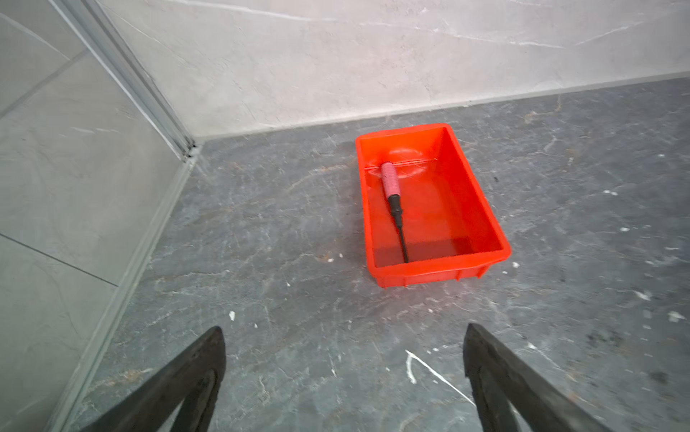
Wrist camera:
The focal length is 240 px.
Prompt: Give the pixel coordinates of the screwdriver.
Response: (394,202)

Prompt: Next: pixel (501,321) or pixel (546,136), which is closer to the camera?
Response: Pixel (501,321)

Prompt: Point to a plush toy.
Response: Can't see any plush toy

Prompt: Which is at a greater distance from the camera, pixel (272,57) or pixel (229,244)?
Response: Pixel (272,57)

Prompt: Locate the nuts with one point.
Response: No nuts in this image

